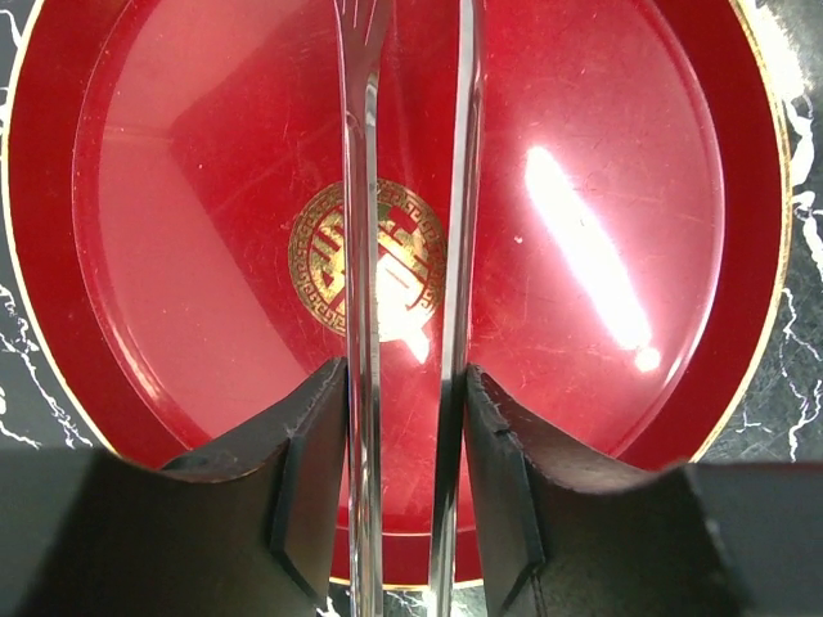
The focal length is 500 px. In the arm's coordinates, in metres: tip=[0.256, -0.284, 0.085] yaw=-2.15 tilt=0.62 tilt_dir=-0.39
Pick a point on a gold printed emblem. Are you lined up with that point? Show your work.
Gold printed emblem: pixel (409, 232)
Spot straight below the gripper: (429, 317)
Gap right in the image ~ -0.010 m
Gap up in the image ~ 0.037 m
Image right, in the arm's axes = (cos(yaw), sin(yaw)) = (cos(-2.15), sin(-2.15)) = (-0.547, -0.837)
Image up, in the arm's axes = (-sin(yaw), cos(yaw)) = (0.837, -0.547)
Move = gap right * image right + gap up * image up = -0.010 * (-0.547, -0.837) + 0.037 * (0.837, -0.547) = (0.036, -0.012) m
Goal = tip + move = (0.256, -0.284) + (0.036, -0.012) = (0.292, -0.296) m
Distance to move = sqrt(0.036**2 + (-0.012)**2) = 0.038 m
Lined up (within 0.02 m)? 0.038 >= 0.02, so no
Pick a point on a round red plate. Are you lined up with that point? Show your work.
Round red plate: pixel (175, 135)
Spot straight below the gripper: (429, 317)
Gap right in the image ~ -0.110 m
Gap up in the image ~ 0.075 m
Image right, in the arm's axes = (cos(yaw), sin(yaw)) = (cos(-2.15), sin(-2.15)) = (-0.547, -0.837)
Image up, in the arm's axes = (-sin(yaw), cos(yaw)) = (0.837, -0.547)
Move = gap right * image right + gap up * image up = -0.110 * (-0.547, -0.837) + 0.075 * (0.837, -0.547) = (0.123, 0.051) m
Goal = tip + move = (0.256, -0.284) + (0.123, 0.051) = (0.379, -0.233) m
Distance to move = sqrt(0.123**2 + 0.051**2) = 0.133 m
Lined up (within 0.02 m)? 0.133 >= 0.02, so no
